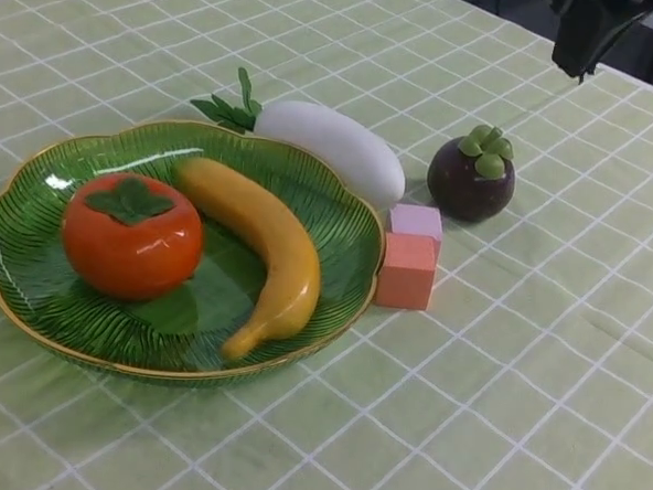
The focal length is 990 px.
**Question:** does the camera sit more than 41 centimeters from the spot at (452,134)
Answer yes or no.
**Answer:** Yes

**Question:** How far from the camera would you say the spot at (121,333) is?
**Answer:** Approx. 57.0 centimeters

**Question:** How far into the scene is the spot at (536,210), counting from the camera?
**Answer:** Approx. 73.7 centimeters

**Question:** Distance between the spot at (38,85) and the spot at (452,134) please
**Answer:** Approx. 33.0 centimeters

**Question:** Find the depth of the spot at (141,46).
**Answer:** Approx. 85.2 centimeters

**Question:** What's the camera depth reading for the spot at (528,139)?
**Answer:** Approx. 81.9 centimeters

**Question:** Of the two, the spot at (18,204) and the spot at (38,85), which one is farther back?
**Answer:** The spot at (38,85)

